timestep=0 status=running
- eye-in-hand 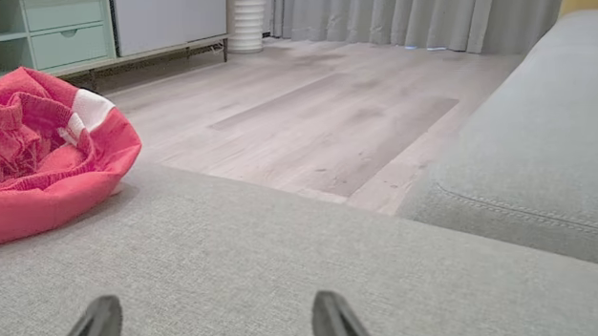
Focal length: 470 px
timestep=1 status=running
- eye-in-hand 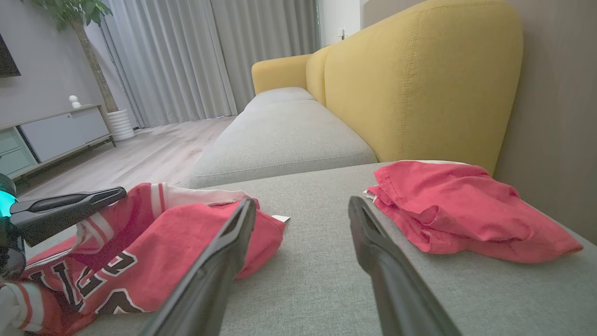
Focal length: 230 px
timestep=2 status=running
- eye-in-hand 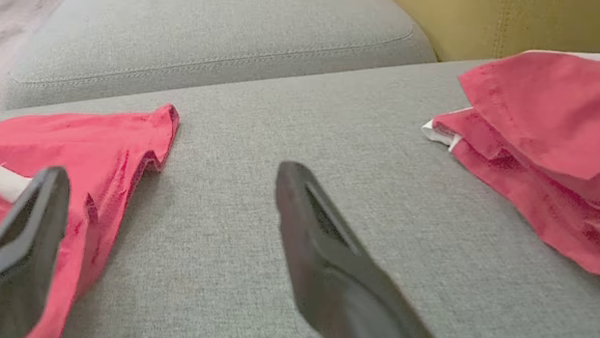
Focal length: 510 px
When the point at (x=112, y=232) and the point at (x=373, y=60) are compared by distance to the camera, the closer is the point at (x=112, y=232).
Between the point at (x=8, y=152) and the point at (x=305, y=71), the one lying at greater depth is the point at (x=305, y=71).
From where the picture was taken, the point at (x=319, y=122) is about 1.2 feet away.
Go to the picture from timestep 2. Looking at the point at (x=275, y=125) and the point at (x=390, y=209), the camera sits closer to the point at (x=390, y=209).
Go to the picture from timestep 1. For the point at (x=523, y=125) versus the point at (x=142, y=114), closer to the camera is the point at (x=523, y=125).
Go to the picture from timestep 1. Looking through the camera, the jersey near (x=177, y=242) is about 0.7 feet away.
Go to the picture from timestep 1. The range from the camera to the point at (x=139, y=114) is 11.4 feet.
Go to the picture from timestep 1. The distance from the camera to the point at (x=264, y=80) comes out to 8.7 feet.
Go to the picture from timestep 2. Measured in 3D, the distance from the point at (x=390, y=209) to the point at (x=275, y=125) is 0.4 feet.
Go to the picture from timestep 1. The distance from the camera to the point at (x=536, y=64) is 1.6 feet.
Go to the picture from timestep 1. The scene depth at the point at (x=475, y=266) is 0.7 feet.
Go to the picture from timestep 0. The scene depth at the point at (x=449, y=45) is 11.6 feet.
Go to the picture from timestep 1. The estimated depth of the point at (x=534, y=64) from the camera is 1.6 feet.
